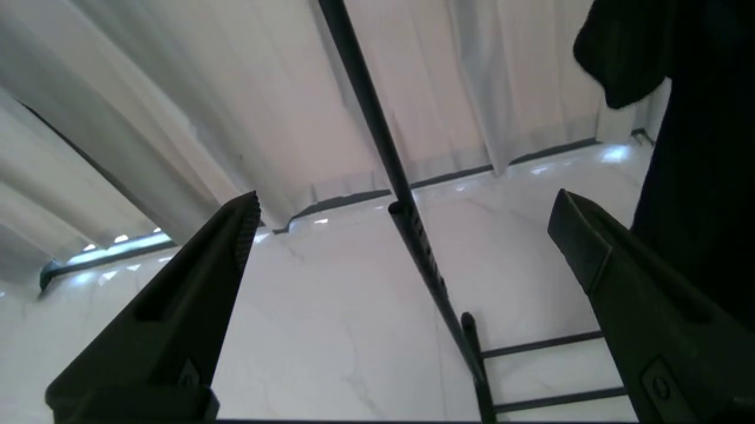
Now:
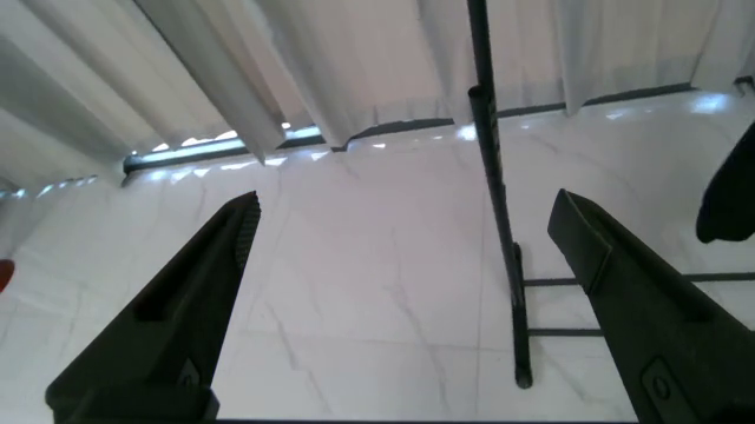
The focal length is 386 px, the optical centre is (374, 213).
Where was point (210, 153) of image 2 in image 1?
[145, 248]
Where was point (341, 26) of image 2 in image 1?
[267, 115]
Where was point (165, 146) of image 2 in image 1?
[93, 246]
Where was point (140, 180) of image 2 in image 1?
[63, 286]
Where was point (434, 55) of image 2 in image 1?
[362, 134]
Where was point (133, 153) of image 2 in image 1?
[54, 260]
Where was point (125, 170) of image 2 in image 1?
[43, 280]
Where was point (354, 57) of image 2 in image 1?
[284, 142]
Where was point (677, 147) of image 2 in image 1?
[597, 197]
